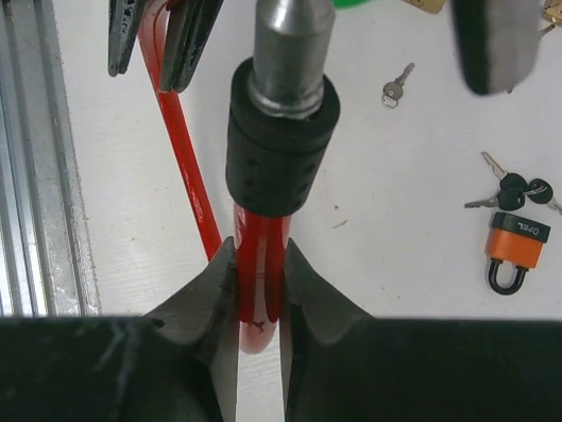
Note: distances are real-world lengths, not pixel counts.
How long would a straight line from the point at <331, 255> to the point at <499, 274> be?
About 15.9 centimetres.
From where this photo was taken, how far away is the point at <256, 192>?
It's about 8.1 centimetres away.
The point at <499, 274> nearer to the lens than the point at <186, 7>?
no
